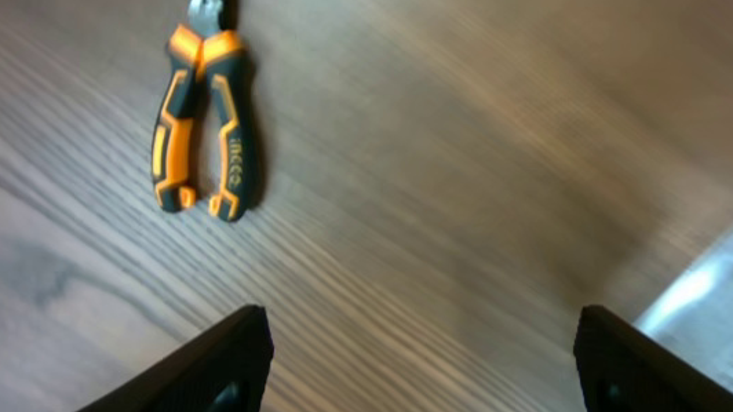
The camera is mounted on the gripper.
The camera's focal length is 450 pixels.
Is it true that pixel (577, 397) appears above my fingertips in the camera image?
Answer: No
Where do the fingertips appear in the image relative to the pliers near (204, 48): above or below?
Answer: Below
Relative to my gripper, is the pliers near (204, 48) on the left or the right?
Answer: Left
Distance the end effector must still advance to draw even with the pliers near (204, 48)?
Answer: 17 centimetres
